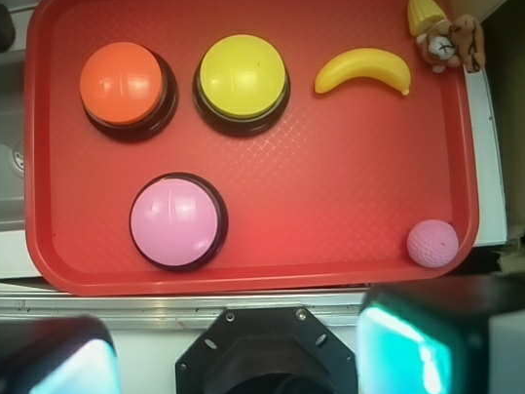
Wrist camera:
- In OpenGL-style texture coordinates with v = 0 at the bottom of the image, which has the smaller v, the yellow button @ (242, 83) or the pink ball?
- The pink ball.
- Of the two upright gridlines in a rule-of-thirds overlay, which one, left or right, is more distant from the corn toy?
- Left.
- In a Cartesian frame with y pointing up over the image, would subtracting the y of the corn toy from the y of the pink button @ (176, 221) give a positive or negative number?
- Negative.
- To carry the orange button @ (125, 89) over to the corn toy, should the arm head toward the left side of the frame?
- No.
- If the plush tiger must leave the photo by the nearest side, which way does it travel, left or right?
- Right.
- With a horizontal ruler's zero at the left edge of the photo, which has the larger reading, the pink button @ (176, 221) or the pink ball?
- The pink ball.
